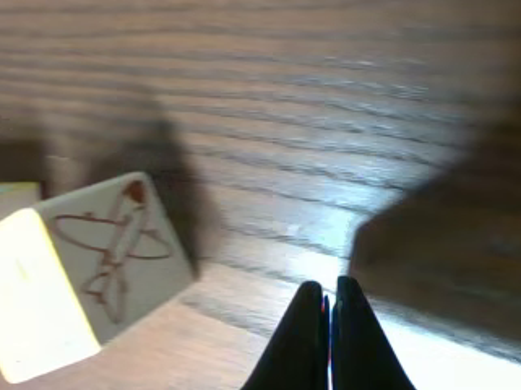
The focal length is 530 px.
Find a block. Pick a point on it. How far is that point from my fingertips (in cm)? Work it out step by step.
Where the fingertips would meet: at (318, 324), depth ≈ 9.5 cm
Block: at (73, 265), depth ≈ 9.6 cm
Ahead = object depth - fingertip depth = 9.6 - 9.5 = 0.1 cm
Right of the fingertips ≈ -4.5 cm
Down from the fingertips ≈ -1.0 cm
Distance = √(ahead² + right² + down²) = √(0.1² + (-4.5)² + (-1.0)²) = 4.6 cm
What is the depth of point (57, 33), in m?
0.13
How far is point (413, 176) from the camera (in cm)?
9.6
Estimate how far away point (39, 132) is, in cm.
13.5
